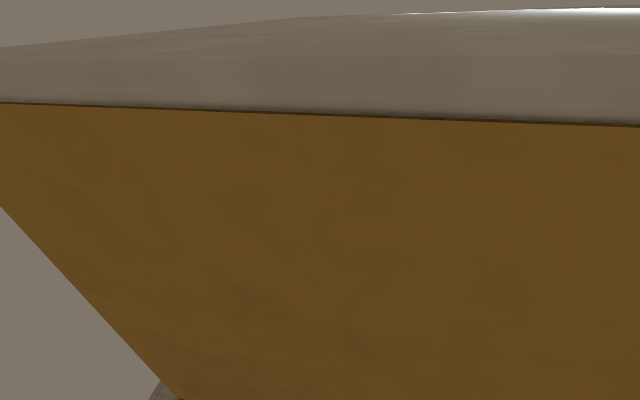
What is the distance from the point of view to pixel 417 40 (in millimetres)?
782

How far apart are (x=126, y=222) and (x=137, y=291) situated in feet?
1.772

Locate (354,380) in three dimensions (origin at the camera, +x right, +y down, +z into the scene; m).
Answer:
(0.185, 0.970, 1.421)

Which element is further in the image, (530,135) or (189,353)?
(189,353)

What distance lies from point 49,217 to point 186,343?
1.013 meters

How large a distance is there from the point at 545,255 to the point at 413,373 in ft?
2.832

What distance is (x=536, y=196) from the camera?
0.622 m

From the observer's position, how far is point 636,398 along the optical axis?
3.218ft

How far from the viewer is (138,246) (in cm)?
112.0

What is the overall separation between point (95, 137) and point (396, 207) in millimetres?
932

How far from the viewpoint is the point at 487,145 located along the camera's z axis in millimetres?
580

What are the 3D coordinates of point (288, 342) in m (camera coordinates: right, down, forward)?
(-0.159, 0.717, 1.331)

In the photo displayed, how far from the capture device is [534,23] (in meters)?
1.223

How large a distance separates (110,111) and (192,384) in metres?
2.251

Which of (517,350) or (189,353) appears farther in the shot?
(189,353)

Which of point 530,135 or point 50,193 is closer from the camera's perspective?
point 530,135

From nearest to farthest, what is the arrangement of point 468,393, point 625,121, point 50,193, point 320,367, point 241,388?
point 625,121 → point 50,193 → point 468,393 → point 320,367 → point 241,388

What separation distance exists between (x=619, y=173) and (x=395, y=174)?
45.2 centimetres

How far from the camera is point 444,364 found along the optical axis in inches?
44.61

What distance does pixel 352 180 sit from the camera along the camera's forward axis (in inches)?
27.77

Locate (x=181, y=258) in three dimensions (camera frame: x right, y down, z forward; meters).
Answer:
(-0.577, 0.244, 1.102)

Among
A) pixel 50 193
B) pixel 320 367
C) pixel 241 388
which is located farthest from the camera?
pixel 241 388

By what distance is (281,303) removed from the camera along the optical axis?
1.135 m
